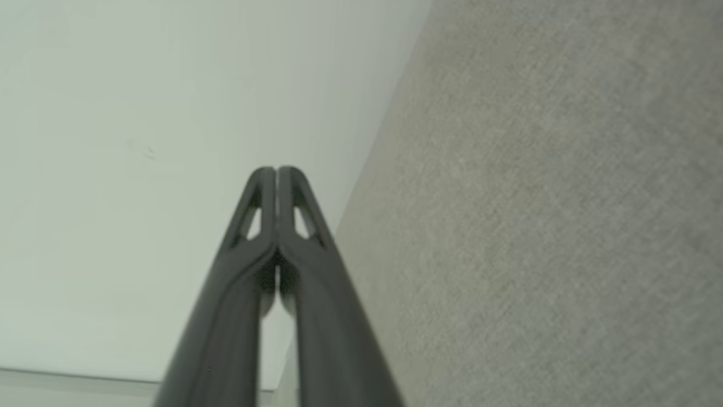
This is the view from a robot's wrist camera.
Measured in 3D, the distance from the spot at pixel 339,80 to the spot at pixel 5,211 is 0.55 m.
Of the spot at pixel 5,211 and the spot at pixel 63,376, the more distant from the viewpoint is the spot at pixel 63,376.
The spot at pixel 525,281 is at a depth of 0.21 m.
